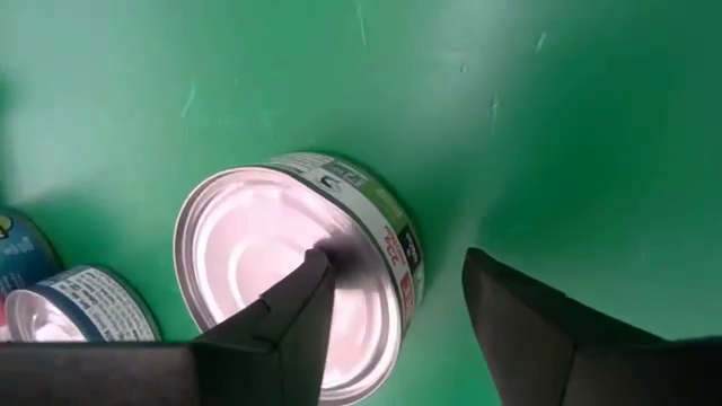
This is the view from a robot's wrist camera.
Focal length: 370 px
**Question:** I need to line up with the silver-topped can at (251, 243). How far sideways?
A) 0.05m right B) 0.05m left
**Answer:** B

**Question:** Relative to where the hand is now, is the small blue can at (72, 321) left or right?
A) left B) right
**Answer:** A

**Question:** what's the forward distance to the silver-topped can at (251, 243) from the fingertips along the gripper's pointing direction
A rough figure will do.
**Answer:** 0.01m

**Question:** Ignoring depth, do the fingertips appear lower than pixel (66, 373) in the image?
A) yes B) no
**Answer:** B

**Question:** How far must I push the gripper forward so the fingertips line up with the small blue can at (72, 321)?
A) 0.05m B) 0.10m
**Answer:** A

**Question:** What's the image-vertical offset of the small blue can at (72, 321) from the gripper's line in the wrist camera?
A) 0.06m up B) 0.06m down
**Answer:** B

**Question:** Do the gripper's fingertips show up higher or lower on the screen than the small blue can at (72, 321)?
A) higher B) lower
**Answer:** A

